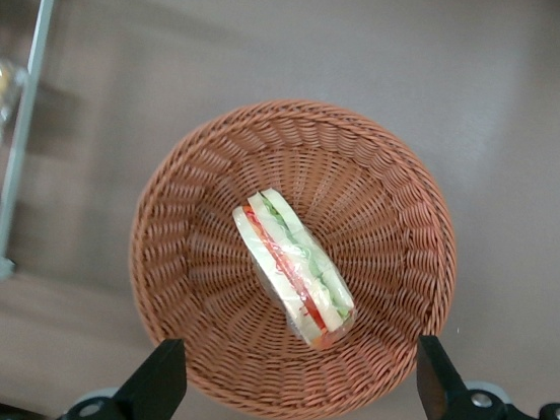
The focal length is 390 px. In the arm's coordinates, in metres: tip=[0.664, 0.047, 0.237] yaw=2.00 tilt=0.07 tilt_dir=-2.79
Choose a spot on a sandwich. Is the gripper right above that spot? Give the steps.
Sandwich: pixel (294, 267)
Spot straight below the gripper: (311, 241)
Error right in the image ≈ -0.013 m
Error up in the image ≈ -0.017 m
Image right, in the arm's axes = (cos(yaw), sin(yaw)) = (cos(2.00), sin(2.00)) = (-0.416, 0.909)
Image up, in the arm's axes = (-sin(yaw), cos(yaw)) = (-0.909, -0.416)
Move = error right × image right + error up × image up = -0.013 × (-0.416, 0.909) + (-0.017) × (-0.909, -0.416) = (0.021, -0.005) m
New position = tip + move = (0.664, 0.047) + (0.021, -0.005) = (0.685, 0.042) m
Distance to move = √(0.021² + (-0.005)²) = 0.022 m
Lined up (within 0.02 m)? 0.022 ≥ 0.02, so no
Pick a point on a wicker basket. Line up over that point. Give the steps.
Wicker basket: pixel (194, 253)
Spot straight below the gripper: (311, 241)
Error right in the image ≈ -0.120 m
Error up in the image ≈ -0.025 m
Image right, in the arm's axes = (cos(yaw), sin(yaw)) = (cos(2.00), sin(2.00)) = (-0.416, 0.909)
Image up, in the arm's axes = (-sin(yaw), cos(yaw)) = (-0.909, -0.416)
Move = error right × image right + error up × image up = -0.120 × (-0.416, 0.909) + (-0.025) × (-0.909, -0.416) = (0.073, -0.099) m
New position = tip + move = (0.664, 0.047) + (0.073, -0.099) = (0.737, -0.052) m
Distance to move = √(0.073² + (-0.099)²) = 0.123 m
Lined up before moving (within 0.02 m)? 0.123 ≥ 0.02, so no
